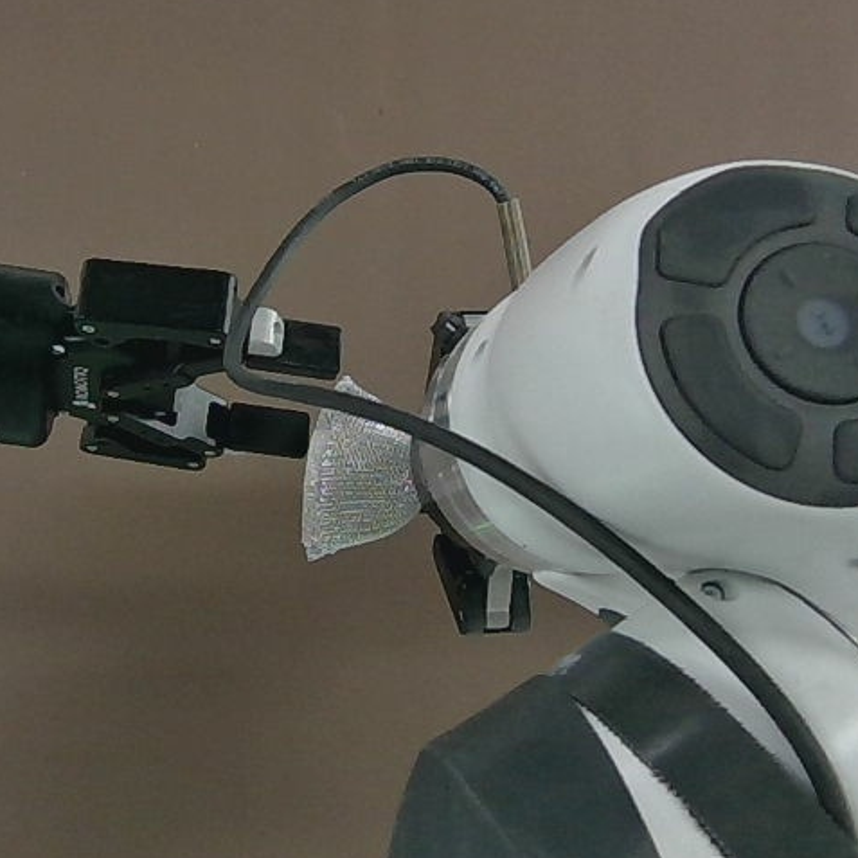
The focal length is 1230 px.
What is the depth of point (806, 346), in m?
0.23
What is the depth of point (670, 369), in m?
0.23
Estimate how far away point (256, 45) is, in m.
0.89
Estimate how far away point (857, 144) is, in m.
0.88
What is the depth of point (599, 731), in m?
0.26
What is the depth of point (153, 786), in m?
0.83
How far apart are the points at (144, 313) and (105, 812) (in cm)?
48.7
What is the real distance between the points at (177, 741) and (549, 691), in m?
0.61
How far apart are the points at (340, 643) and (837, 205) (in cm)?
64.8
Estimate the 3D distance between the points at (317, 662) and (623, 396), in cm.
63.5
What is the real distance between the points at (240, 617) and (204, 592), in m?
0.03
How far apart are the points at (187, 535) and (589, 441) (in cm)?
62.4
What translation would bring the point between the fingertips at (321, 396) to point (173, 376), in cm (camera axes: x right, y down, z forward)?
-5.6, -0.9, -5.0
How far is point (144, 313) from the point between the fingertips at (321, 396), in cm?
10.4
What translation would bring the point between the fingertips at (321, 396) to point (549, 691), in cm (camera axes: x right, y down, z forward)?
6.0, 6.2, -26.0
